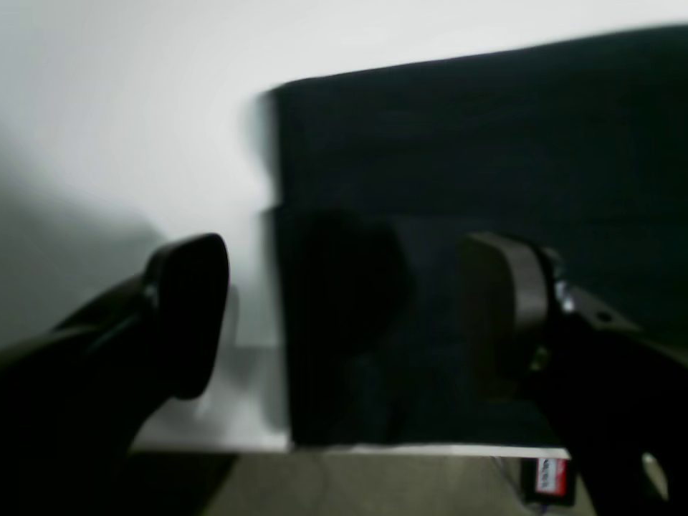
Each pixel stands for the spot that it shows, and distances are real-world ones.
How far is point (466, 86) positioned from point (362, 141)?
0.162 ft

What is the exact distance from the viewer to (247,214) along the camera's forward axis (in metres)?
0.185

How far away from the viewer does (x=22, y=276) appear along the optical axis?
0.215 meters

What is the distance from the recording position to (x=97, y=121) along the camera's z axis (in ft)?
0.655

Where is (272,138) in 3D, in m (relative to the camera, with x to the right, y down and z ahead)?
(-0.033, -0.055, 0.181)

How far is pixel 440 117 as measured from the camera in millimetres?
167

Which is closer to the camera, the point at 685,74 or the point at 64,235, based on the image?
the point at 685,74

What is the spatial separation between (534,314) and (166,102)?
192 mm

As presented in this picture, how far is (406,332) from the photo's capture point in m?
0.173

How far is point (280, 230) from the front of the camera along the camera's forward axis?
18.2 centimetres

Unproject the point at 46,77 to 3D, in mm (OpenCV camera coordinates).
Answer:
(-156, -95, 205)

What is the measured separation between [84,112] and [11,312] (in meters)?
0.118

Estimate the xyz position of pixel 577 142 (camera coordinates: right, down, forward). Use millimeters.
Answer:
(96, -47, 158)

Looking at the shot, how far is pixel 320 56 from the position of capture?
177mm

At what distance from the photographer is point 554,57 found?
0.518 feet

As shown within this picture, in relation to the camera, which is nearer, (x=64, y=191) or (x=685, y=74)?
(x=685, y=74)

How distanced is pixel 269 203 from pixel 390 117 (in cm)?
6.7

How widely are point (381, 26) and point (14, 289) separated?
237 mm

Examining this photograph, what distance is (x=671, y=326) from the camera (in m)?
0.153
